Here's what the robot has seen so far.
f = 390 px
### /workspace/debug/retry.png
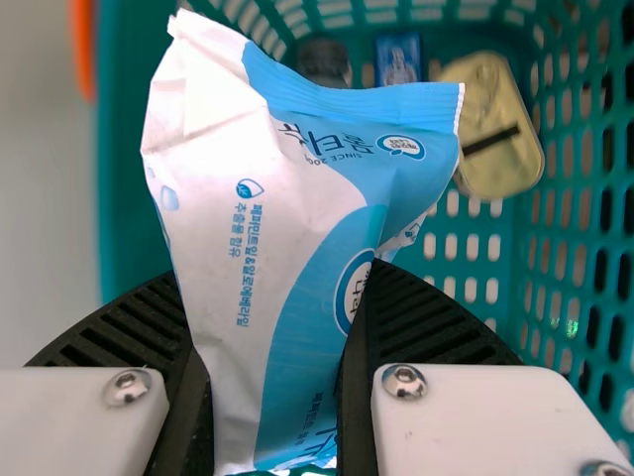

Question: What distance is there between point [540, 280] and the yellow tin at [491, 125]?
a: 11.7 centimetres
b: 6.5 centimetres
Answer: a

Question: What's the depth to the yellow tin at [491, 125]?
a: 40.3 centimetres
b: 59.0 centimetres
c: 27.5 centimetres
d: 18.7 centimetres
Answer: c

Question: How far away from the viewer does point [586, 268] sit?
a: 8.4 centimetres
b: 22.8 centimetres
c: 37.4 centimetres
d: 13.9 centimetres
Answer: b

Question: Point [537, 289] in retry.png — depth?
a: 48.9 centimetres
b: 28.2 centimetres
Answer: b

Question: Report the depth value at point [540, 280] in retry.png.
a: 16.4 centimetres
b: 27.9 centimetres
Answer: b

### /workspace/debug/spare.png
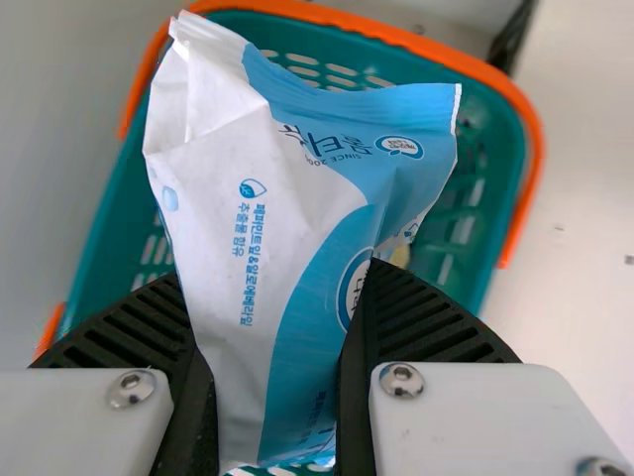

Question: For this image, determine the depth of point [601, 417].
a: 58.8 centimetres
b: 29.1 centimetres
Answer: b

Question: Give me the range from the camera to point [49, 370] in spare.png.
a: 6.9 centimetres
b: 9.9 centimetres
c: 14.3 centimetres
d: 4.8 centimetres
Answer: a

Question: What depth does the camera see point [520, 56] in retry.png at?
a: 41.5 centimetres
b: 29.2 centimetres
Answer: b

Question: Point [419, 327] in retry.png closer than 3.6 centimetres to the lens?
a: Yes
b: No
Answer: b

